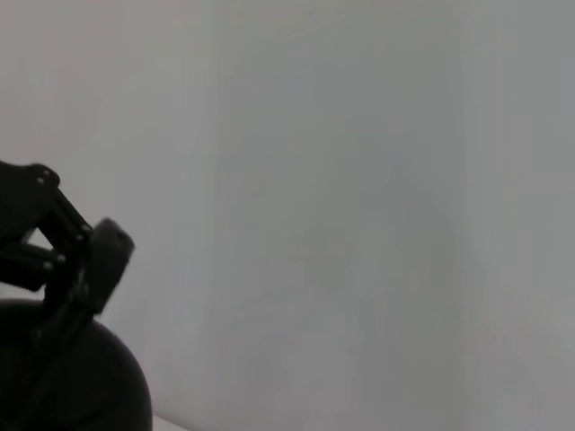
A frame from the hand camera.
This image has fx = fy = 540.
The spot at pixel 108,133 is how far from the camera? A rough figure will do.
roughly 63 cm
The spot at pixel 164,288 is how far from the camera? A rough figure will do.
roughly 59 cm
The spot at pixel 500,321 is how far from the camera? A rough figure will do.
roughly 38 cm
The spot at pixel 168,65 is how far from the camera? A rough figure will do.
roughly 56 cm
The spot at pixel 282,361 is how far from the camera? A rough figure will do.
roughly 50 cm
